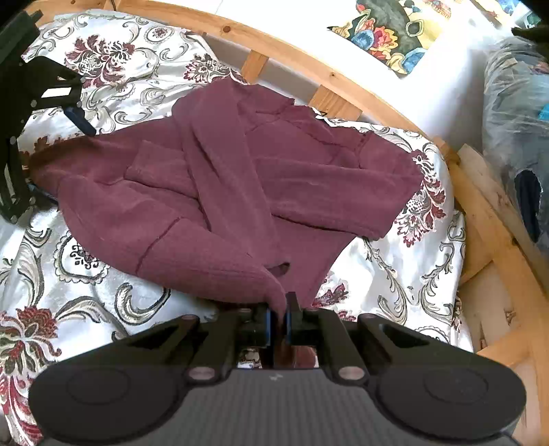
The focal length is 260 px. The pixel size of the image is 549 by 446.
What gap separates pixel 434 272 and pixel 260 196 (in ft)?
0.97

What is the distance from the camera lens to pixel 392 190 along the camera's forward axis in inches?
14.42

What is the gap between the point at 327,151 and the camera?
15.84 inches

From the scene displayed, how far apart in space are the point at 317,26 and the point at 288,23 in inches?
2.91

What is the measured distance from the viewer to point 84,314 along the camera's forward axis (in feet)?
0.47

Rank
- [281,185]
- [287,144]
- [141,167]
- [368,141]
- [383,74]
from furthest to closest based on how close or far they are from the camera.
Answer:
[383,74]
[368,141]
[287,144]
[281,185]
[141,167]

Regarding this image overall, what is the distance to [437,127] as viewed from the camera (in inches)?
21.46

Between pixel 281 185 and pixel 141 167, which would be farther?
pixel 281 185

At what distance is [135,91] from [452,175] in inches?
27.31

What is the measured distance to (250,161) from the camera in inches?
13.21

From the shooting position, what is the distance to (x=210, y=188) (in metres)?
0.29

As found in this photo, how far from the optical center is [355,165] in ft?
1.27

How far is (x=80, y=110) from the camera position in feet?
0.58

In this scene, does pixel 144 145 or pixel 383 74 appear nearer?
pixel 144 145

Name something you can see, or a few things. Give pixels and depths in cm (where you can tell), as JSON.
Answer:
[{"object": "bedspread", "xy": [102, 284], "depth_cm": 17.0}, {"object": "floral fabric", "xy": [394, 31]}, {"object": "garment", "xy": [233, 191], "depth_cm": 29.0}]

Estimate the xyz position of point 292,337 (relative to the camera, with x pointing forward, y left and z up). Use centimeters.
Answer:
(9.2, -0.6, -3.7)

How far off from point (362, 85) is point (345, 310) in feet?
1.68

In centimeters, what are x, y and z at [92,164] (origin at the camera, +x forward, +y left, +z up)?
(24.4, 22.9, 9.1)
